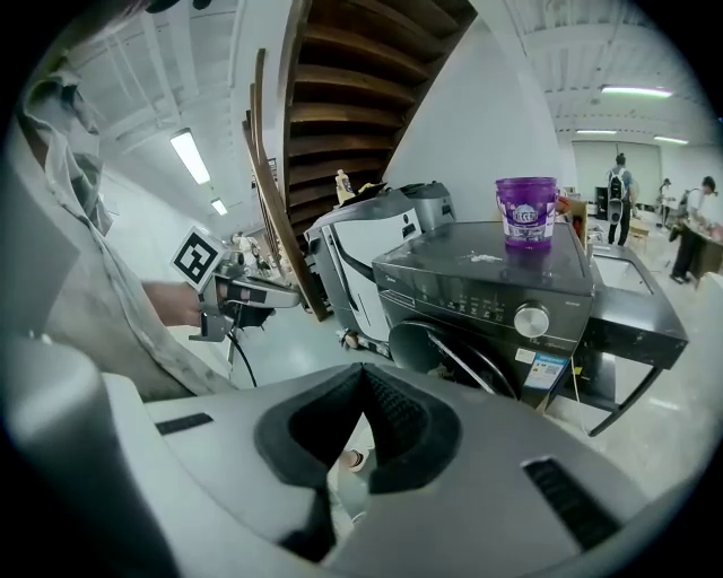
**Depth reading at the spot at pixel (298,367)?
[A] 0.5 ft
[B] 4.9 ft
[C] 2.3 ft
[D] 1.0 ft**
[B] 4.9 ft

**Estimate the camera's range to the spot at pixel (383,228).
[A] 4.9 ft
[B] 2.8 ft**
[B] 2.8 ft

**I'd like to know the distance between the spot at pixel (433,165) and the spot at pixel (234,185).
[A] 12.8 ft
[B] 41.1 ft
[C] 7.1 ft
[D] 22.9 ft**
[A] 12.8 ft

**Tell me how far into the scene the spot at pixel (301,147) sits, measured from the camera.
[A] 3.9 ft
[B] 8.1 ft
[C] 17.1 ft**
[A] 3.9 ft

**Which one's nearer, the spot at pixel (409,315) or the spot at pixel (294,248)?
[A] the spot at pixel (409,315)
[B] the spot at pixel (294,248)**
[A] the spot at pixel (409,315)

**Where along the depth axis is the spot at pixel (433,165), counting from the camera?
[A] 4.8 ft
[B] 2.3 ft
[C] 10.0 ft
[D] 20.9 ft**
[A] 4.8 ft

